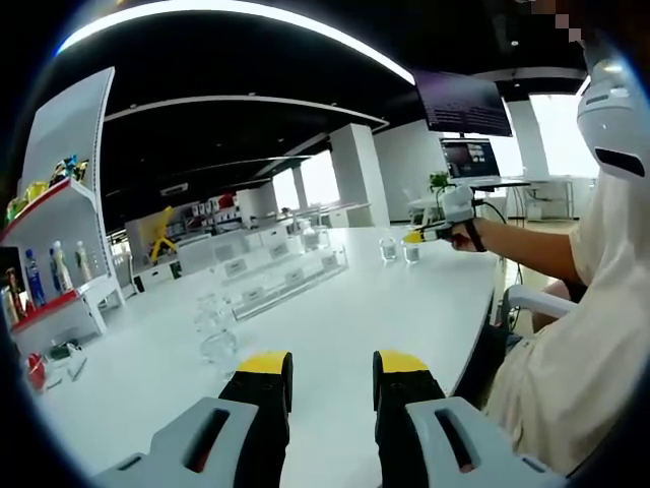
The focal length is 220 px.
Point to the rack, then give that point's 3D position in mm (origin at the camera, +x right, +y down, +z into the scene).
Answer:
(279, 277), at (-119, 67, 479)

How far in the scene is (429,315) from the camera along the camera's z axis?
0.29m

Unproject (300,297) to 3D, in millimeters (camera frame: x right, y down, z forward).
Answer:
(-71, 111, 469)

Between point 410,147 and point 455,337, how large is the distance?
5.40 metres

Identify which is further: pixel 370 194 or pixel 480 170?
pixel 370 194

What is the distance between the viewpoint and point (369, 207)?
178.94 inches

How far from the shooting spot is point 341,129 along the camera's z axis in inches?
174.20

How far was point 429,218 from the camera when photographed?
2.31 meters

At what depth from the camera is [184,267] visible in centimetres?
100.0

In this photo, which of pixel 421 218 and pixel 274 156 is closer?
pixel 421 218

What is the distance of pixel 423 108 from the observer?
0.75m

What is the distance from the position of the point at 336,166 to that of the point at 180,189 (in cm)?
426.4

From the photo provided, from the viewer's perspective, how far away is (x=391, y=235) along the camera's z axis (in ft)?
2.91

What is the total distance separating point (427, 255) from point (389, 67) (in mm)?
2763

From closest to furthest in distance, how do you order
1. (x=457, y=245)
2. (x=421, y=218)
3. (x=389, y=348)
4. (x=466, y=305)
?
(x=389, y=348) → (x=466, y=305) → (x=457, y=245) → (x=421, y=218)

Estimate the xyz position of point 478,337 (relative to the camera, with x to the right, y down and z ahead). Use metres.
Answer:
(0.199, 0.121, 0.220)

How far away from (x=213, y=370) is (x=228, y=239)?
3.593ft

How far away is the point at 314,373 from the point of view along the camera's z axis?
230mm
